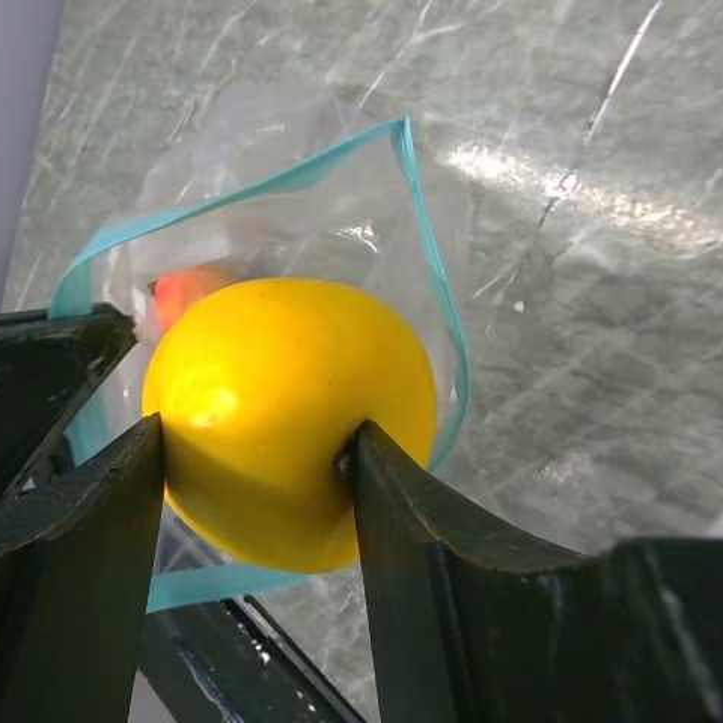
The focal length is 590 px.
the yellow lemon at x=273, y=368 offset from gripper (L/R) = Right: 4mm.
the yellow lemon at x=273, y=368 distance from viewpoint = 132mm.
